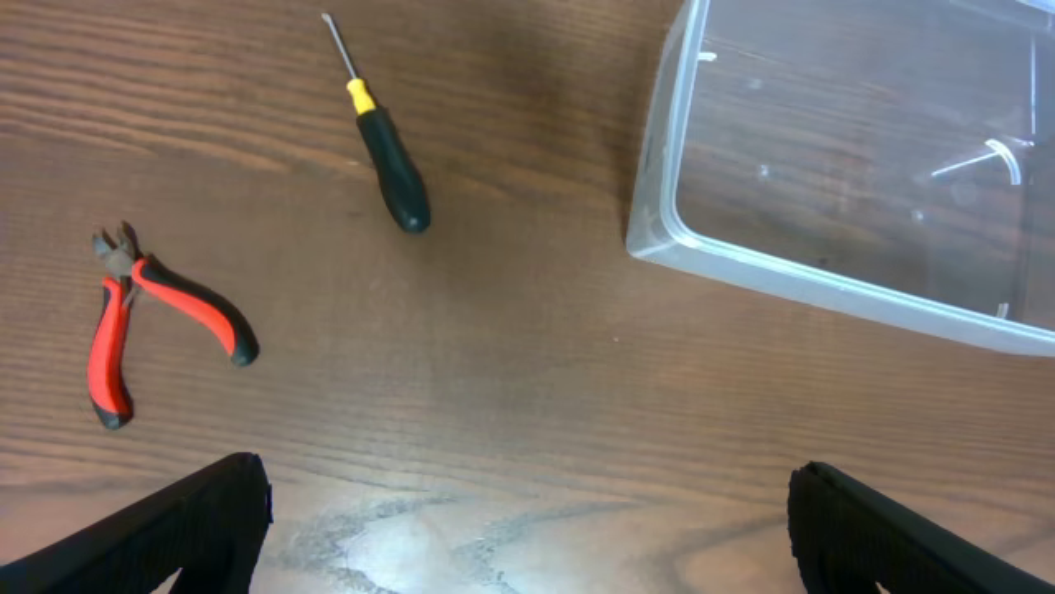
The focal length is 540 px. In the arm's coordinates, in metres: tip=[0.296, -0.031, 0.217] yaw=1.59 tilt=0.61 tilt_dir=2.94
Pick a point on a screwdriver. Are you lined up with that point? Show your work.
Screwdriver: pixel (401, 182)
Going straight down, the gripper lands at: (470, 407)
Error right in the picture ≈ -0.045 m
Error up in the picture ≈ 0.131 m
Picture right, in the arm's axes = (cos(yaw), sin(yaw)) = (cos(1.59), sin(1.59)) = (-0.019, 1.000)
Picture up, in the arm's axes = (-sin(yaw), cos(yaw)) = (-1.000, -0.019)
Move = error right · picture right + error up · picture up = -0.045 · (-0.019, 1.000) + 0.131 · (-1.000, -0.019) = (-0.130, -0.047) m
Target = tip + move = (0.296, -0.031) + (-0.130, -0.047) = (0.166, -0.078) m
Distance to move = √((-0.130)² + (-0.047)²) = 0.138 m
Lined up (within 0.02 m)? 0.138 ≥ 0.02, so no
